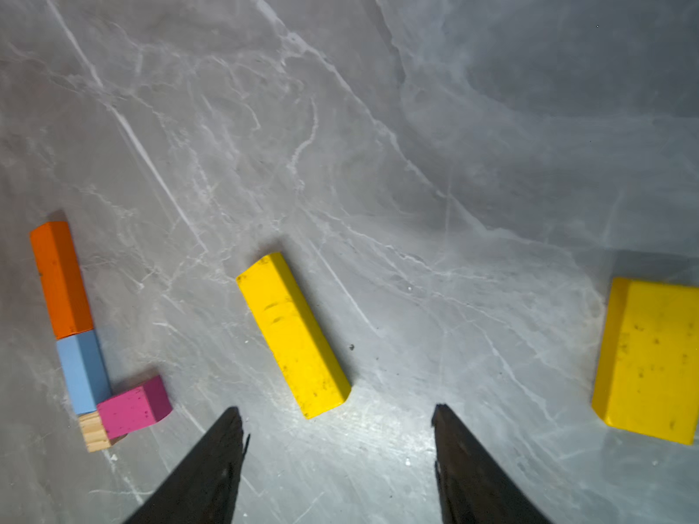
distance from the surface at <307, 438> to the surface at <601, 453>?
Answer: It comes to 15.6 centimetres.
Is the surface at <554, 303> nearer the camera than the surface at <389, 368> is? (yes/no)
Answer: yes
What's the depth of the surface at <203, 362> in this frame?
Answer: I'd estimate 21.2 centimetres.
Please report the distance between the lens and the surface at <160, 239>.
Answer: About 21.3 centimetres from the camera.
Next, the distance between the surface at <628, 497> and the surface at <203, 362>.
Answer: It's about 24.8 centimetres.
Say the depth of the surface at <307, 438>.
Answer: Close to 19.3 centimetres.
